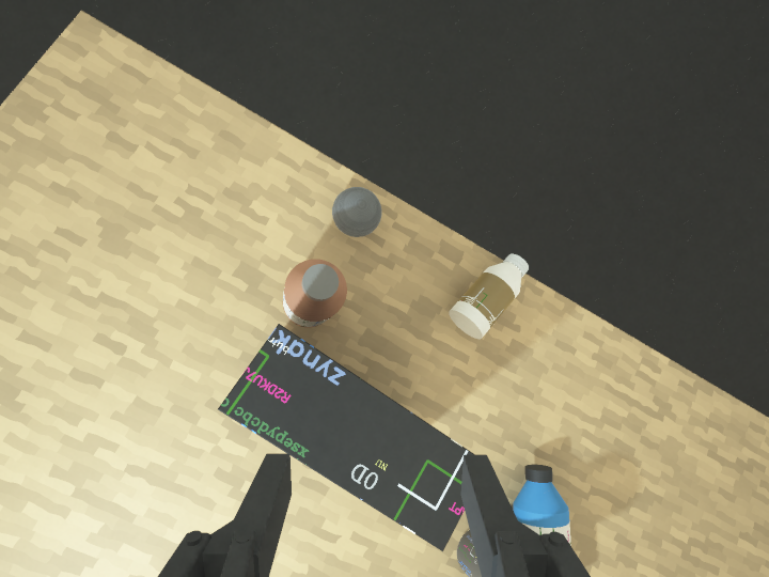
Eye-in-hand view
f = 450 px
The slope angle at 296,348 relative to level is 0 degrees.
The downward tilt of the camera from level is 74 degrees.
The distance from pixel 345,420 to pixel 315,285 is 12 centimeters.
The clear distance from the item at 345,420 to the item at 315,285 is 2 centimeters.
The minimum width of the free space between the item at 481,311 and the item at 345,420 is 13 centimeters.
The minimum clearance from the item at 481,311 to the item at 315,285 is 13 centimeters.
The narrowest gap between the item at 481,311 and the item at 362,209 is 13 centimeters.
